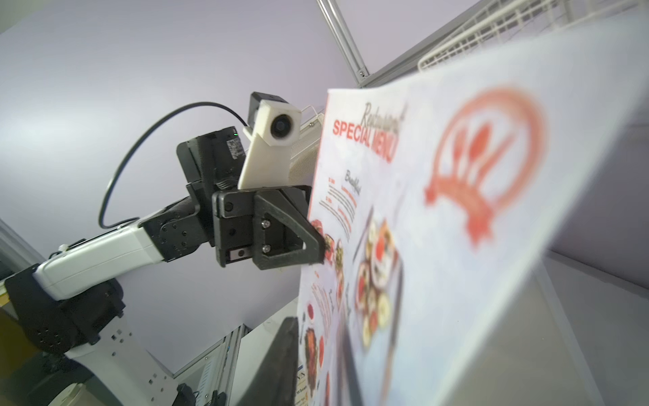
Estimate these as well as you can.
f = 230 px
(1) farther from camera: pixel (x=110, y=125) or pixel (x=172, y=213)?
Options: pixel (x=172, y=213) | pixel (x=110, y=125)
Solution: pixel (x=110, y=125)
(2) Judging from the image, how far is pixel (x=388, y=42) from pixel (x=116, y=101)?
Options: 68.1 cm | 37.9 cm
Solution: 68.1 cm
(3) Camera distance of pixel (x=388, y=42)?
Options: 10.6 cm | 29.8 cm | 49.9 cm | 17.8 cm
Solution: 49.9 cm
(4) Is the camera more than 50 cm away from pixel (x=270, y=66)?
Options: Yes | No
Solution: Yes
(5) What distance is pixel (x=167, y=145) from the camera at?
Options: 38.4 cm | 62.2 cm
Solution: 62.2 cm
